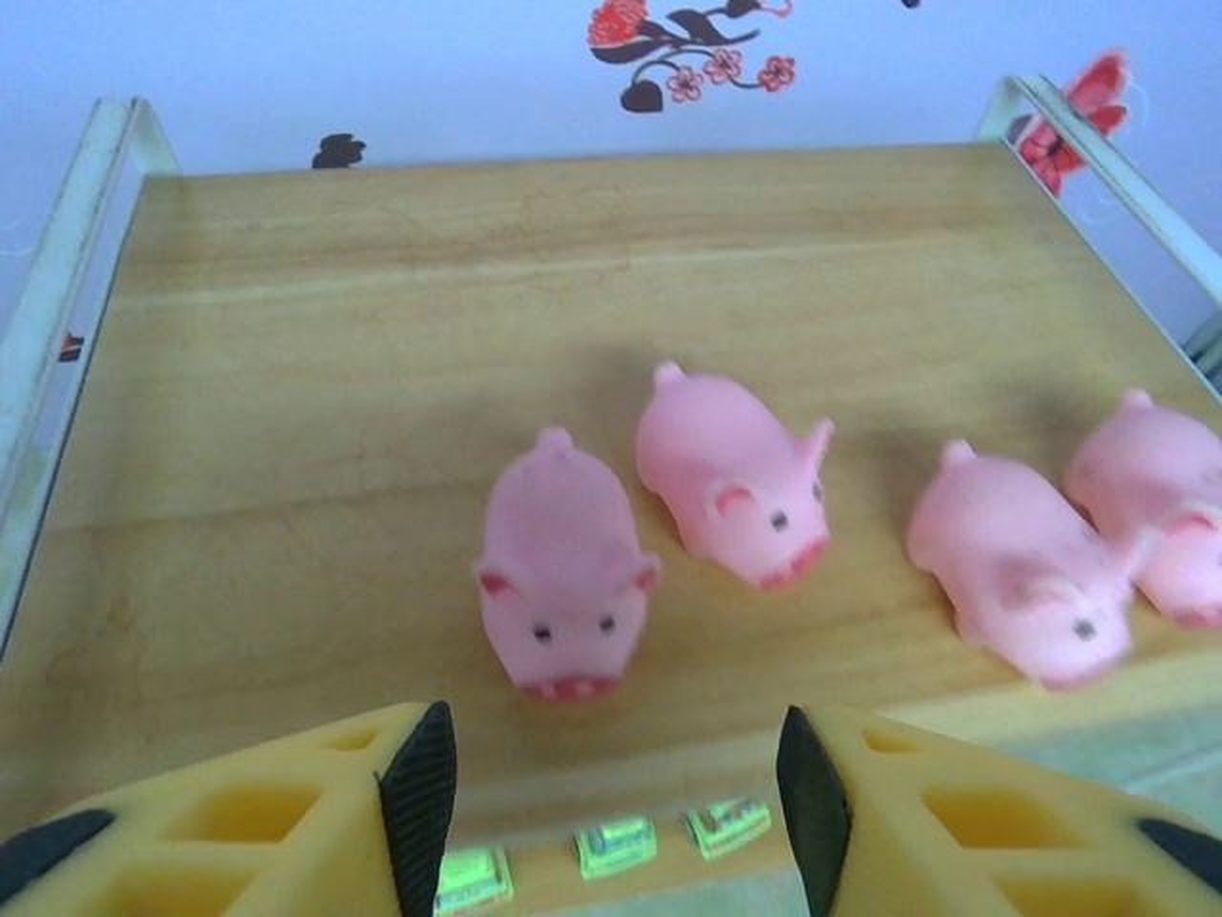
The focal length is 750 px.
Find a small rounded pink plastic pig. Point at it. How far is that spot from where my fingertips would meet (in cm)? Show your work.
Where the fingertips would meet: pixel (619, 692), depth ≈ 9.5 cm
Small rounded pink plastic pig: pixel (566, 577), depth ≈ 12.9 cm
Ahead = object depth - fingertip depth = 12.9 - 9.5 = 3.4 cm
Right of the fingertips ≈ -0.9 cm
Down from the fingertips ≈ -0.9 cm
Total distance = √(ahead² + right² + down²) = √(3.4² + (-0.9)² + (-0.9)²) = 3.6 cm
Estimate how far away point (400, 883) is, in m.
0.07
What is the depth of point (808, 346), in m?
0.20
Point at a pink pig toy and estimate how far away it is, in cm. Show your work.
Position in the image: (736, 478)
Edges: (636, 437), (823, 516)
Apparent span = √((823 - 636)² + (516 - 437)²) = 203 px
True span ≈ 4.2 cm
Depth = focal length · true span / apparent span = 750 · 4.2 / 203 = 15.5 cm
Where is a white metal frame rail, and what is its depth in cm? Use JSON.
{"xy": [121, 128], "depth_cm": 19.8}
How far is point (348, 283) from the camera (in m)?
0.20
